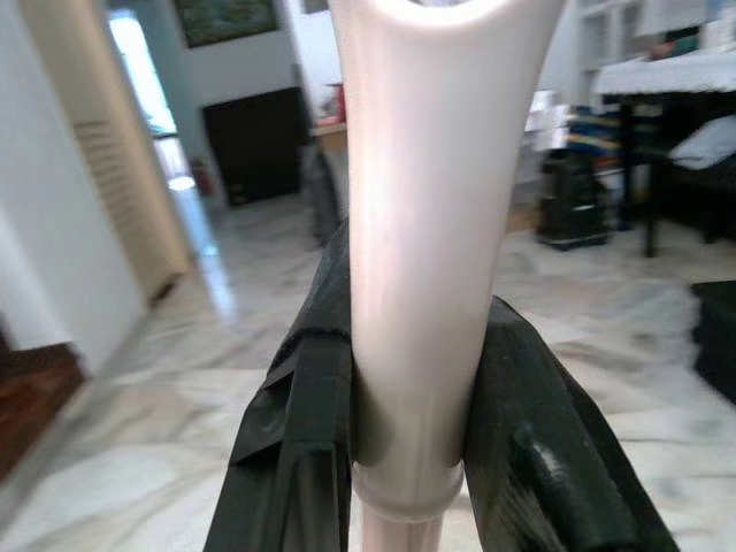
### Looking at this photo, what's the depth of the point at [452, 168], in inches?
2.3 in.

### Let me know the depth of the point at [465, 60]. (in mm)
59 mm.

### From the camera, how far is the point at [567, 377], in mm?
65 mm.

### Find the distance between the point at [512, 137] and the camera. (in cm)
6.1 cm.

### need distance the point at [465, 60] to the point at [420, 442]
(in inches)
2.2 in.

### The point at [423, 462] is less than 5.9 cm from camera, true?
No.

